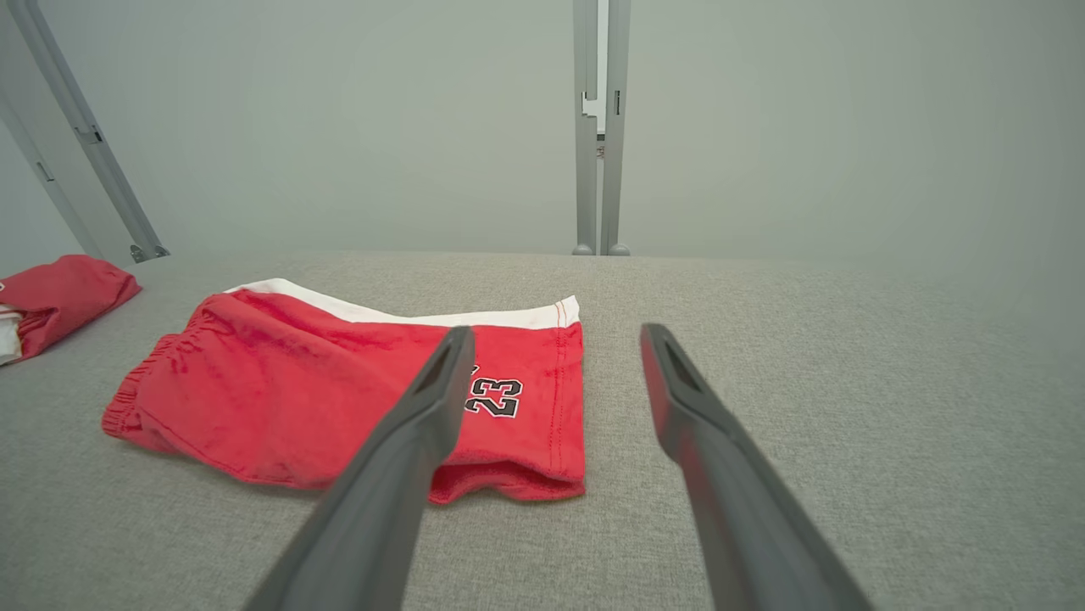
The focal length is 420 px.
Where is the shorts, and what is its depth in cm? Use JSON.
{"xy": [338, 390], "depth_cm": 24.0}
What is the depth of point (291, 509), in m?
0.220
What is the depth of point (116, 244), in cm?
89.2
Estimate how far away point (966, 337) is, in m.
0.318
